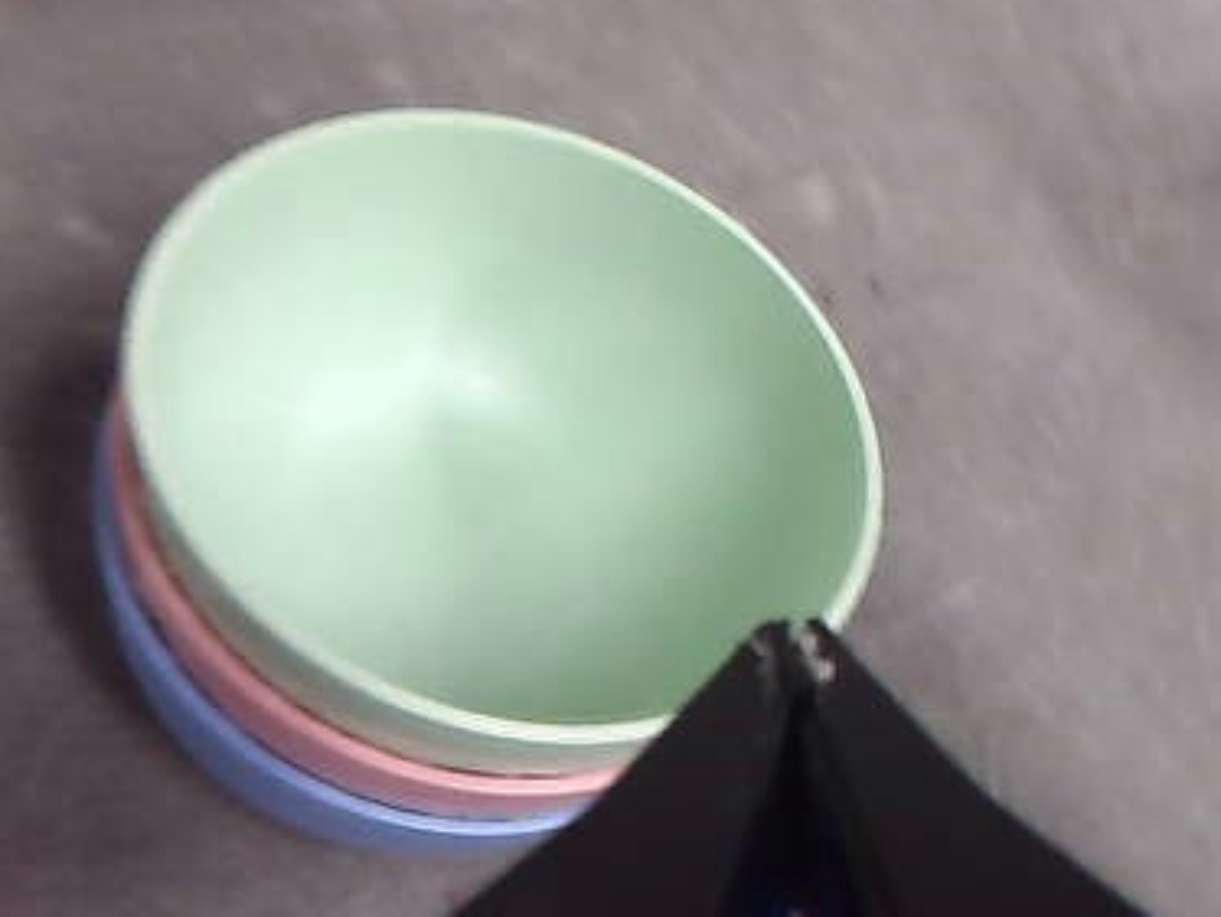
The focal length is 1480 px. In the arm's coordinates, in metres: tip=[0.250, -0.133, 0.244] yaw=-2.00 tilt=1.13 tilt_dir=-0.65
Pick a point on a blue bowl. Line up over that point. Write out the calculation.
Blue bowl: pixel (279, 788)
Spot straight below the gripper: below the picture
Offset right in the picture ≈ -0.027 m
Offset up in the picture ≈ 0.060 m
Picture right, in the arm's axes = (cos(yaw), sin(yaw)) = (cos(-2.00), sin(-2.00)) = (-0.416, -0.909)
Picture up, in the arm's axes = (-sin(yaw), cos(yaw)) = (0.909, -0.416)
Move = offset right × picture right + offset up × picture up = -0.027 × (-0.416, -0.909) + 0.060 × (0.909, -0.416) = (0.066, 0.000) m
Goal = tip + move = (0.250, -0.133) + (0.066, 0.000) = (0.316, -0.133) m
Distance to move = √(0.066² + 0.000²) = 0.066 m
Lined up already (within 0.02 m)? 0.066 ≥ 0.02, so no
